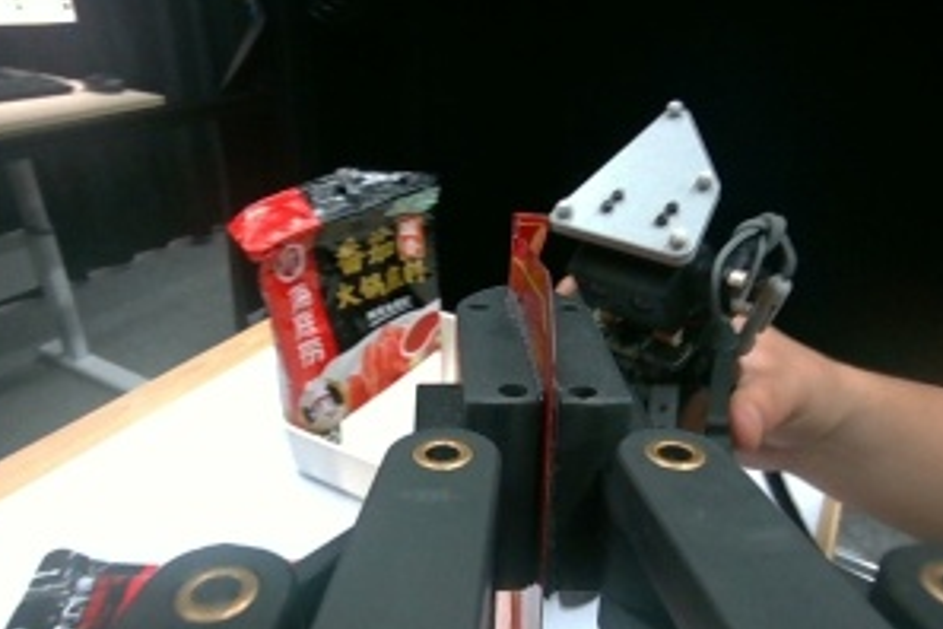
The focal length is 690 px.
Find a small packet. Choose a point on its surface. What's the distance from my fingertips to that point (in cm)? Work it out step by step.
Where the fingertips would meet: pixel (503, 345), depth ~ 10.8 cm
Small packet: pixel (334, 236), depth ~ 46.0 cm
Ahead = object depth - fingertip depth = 46.0 - 10.8 = 35.2 cm
Right of the fingertips ~ -9.7 cm
Down from the fingertips ~ -8.8 cm
Distance = sqrt(ahead**2 + right**2 + down**2) = sqrt(35.2**2 + (-9.7)**2 + (-8.8)**2) = 37.6 cm
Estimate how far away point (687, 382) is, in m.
0.264
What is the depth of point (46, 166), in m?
2.137
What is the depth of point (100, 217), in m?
2.336
